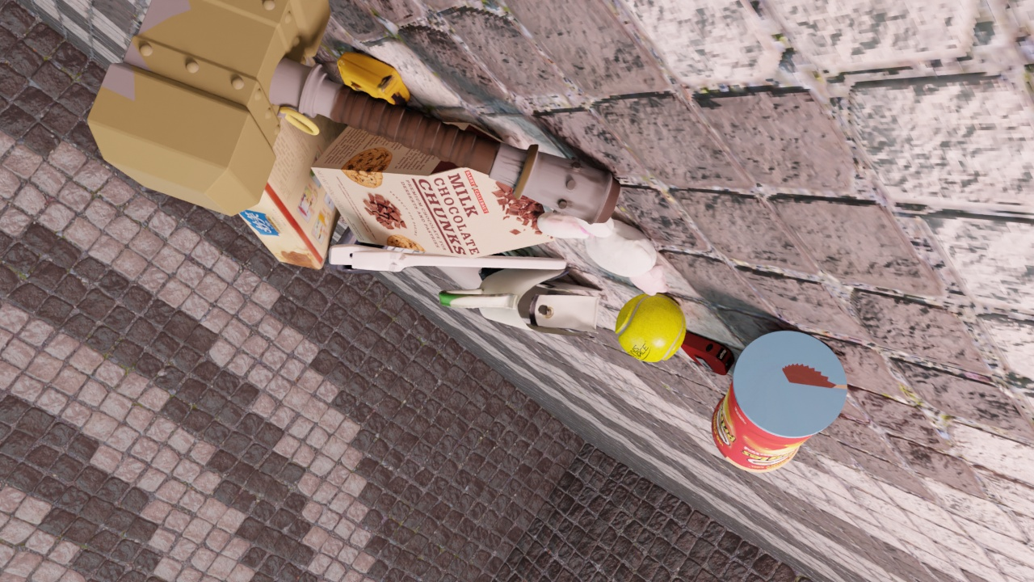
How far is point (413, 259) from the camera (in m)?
0.737
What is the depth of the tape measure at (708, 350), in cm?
75.8
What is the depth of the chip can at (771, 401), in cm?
65.1
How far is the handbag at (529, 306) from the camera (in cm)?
86.4
